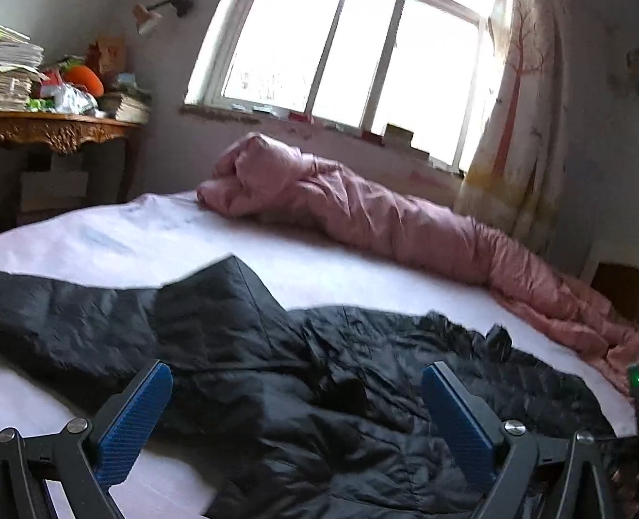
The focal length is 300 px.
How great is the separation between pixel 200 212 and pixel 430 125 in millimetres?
1106

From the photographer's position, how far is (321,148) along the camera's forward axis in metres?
1.120

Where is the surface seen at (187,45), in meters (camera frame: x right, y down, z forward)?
(-0.565, -0.989, 0.994)

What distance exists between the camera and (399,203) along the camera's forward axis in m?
0.880

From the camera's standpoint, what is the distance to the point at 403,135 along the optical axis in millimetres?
1132

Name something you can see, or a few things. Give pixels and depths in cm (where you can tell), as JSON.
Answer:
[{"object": "window", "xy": [359, 50]}, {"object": "carved wooden table", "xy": [34, 132]}, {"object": "black quilted puffer jacket", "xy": [344, 418]}, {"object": "curtain", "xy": [514, 122], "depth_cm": 91.8}, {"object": "white bed", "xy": [77, 244], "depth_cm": 34.3}, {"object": "rumpled pink duvet", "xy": [368, 215], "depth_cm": 84.3}]

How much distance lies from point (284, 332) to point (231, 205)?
59.0 centimetres

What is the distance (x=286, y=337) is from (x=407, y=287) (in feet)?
1.611

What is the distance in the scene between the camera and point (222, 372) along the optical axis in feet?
0.589

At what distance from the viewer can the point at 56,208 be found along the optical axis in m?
0.874

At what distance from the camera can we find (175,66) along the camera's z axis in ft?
3.343

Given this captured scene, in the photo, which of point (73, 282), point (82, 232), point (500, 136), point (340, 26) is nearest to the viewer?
point (73, 282)

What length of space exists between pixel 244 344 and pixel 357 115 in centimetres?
128.9

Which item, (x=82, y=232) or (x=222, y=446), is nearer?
(x=222, y=446)

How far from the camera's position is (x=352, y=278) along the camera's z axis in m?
0.596

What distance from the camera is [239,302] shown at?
24.2 cm

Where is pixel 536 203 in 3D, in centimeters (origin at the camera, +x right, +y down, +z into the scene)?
(90.6, -24.2, 97.6)

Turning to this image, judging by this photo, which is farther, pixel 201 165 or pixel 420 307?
pixel 201 165
